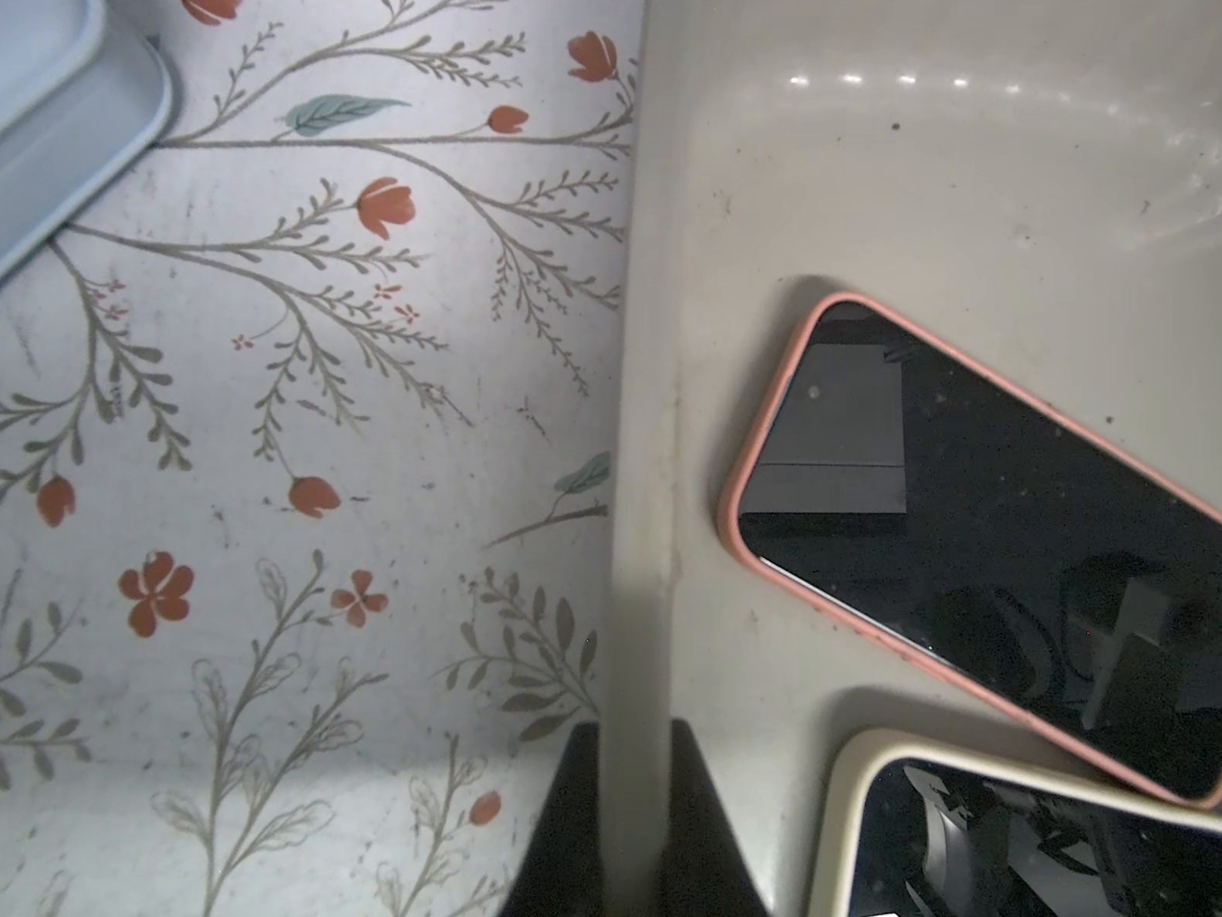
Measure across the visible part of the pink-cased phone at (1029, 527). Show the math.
Real size ≈ 6.9 cm
Endpoints: (940, 679), (1088, 429)
Apparent size = √((1088 − 940)² + (679 − 429)²) = 291 px
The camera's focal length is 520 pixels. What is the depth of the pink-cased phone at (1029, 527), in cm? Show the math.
Depth = focal length × real size / apparent size = 520 × 6.9 / 291 = 12.3 cm
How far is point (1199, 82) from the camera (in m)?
0.148
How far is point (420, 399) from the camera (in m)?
0.135
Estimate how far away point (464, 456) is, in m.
0.135
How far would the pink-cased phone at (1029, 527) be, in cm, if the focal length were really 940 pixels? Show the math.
Depth = focal length × real size / apparent size = 940 × 6.9 / 291 = 22.3 cm
